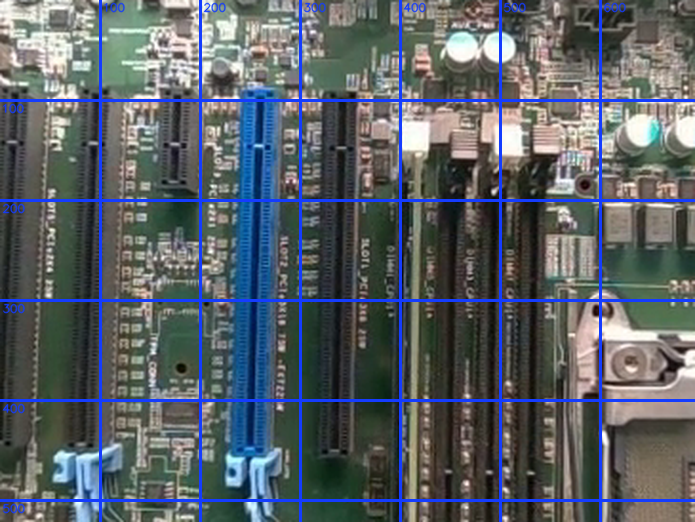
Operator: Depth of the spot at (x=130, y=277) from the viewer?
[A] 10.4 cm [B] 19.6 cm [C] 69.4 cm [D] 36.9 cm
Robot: B
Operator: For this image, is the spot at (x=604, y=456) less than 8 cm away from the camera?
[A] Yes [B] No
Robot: B
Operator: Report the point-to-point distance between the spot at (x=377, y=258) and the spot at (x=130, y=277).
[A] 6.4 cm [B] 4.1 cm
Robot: A
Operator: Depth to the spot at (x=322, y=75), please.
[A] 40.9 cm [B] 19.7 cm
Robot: B
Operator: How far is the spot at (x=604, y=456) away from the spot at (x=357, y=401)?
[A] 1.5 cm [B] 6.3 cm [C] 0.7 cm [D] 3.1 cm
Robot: B
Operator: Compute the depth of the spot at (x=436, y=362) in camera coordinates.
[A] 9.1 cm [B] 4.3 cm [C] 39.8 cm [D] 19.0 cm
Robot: D
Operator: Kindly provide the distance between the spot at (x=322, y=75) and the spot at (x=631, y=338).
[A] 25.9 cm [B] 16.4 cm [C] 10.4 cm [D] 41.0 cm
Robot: C
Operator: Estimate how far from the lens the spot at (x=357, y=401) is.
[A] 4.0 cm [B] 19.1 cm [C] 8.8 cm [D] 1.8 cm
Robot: B
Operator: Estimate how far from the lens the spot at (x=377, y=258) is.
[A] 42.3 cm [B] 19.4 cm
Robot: B
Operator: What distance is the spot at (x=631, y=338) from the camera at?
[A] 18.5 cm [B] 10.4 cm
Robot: A
